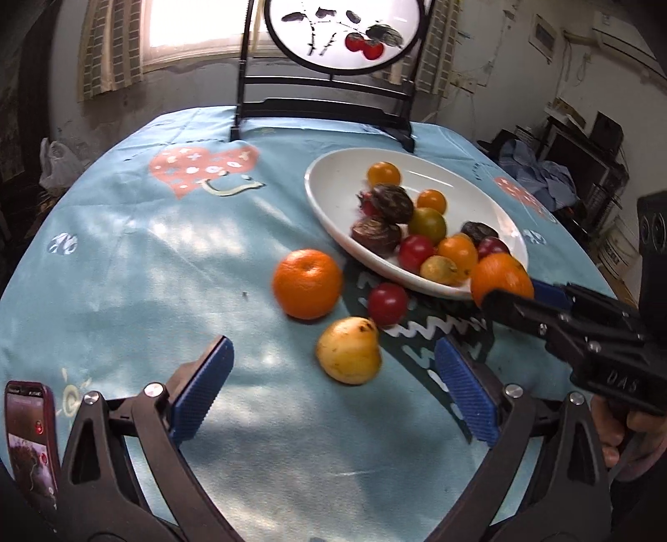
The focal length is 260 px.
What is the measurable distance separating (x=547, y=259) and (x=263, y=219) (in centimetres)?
37.2

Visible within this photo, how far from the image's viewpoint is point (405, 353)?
0.538 ft

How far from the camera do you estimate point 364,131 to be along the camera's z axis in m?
0.511

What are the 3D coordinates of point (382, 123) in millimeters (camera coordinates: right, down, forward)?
(106, -305, 490)

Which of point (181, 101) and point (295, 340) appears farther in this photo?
point (181, 101)

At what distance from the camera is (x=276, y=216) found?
235 mm

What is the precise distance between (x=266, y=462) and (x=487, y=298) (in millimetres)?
148

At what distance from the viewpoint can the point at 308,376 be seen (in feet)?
0.468

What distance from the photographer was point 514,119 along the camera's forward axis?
42.01 inches

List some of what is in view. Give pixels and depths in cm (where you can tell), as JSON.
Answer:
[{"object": "white plate", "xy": [334, 175], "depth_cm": 28.5}, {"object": "phone", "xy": [31, 434]}, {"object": "yellow pear", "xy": [349, 349], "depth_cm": 13.0}, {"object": "blue patterned cloth", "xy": [125, 259], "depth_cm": 16.8}, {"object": "red tomato", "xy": [387, 303], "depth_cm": 16.9}, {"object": "round painted screen", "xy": [334, 84], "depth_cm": 40.8}]

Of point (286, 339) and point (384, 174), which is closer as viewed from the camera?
point (286, 339)

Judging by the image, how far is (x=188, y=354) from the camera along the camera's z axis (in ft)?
0.443

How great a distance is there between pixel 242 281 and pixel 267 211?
3.38 inches

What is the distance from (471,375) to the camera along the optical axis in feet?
0.258

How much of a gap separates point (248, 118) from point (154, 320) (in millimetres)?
490

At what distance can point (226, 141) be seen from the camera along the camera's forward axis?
36.7 cm

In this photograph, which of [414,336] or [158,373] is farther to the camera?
[414,336]

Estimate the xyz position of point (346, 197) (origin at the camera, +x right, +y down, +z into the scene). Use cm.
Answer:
(1.4, -7.3, 27.6)
